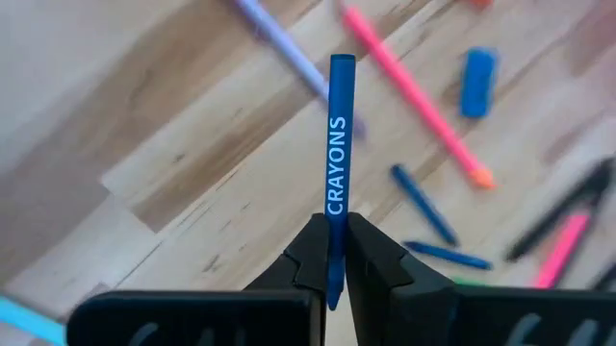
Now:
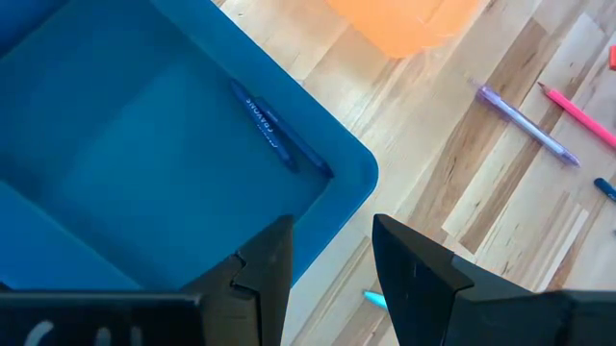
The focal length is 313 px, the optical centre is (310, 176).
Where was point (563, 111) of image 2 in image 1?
[367, 53]
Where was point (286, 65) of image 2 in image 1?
out of view
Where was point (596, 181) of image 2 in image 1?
[393, 168]
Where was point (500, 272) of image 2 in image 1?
[203, 268]
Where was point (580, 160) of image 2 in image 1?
[375, 134]
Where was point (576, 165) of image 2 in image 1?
[368, 139]
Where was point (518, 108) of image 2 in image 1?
[289, 26]
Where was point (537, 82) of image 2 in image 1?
out of view
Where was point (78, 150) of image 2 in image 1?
out of view
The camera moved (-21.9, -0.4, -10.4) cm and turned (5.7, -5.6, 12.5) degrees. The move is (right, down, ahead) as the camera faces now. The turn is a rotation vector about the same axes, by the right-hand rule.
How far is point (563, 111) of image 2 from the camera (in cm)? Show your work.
Match in image 1: (367, 53)
Lens distortion: small
Corrected for the turn = (367, 53) rotated by (-5.7, 5.6, -12.5) degrees = (372, 73)
Parallax in x = 372 - 563 = -191 px
Pixels from centre = 372 - 310 = 62 px
Depth = (focal length * move right - pixels from centre * move ahead) / parallax = (313 * (-21.9) - 62 * (-10.4)) / (-191) = (-6854.7 - (-644.8)) / (-191) = -6209.9 / (-191) = 32.5 cm
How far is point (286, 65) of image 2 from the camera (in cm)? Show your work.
Match in image 1: out of view, so can't triangulate
Depth ~ 26.1 cm
